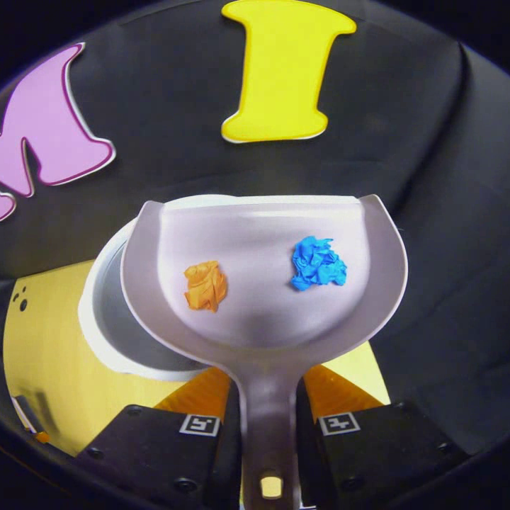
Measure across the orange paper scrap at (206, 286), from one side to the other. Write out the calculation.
Actual size ~ 3.0 cm
Opposite edges: (188, 287), (226, 286)
Size in the image = sqrt((226 - 188)**2 + (287 - 286)**2) = 38 px
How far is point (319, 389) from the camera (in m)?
0.094
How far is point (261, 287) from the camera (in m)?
0.167
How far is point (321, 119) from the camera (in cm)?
22.7
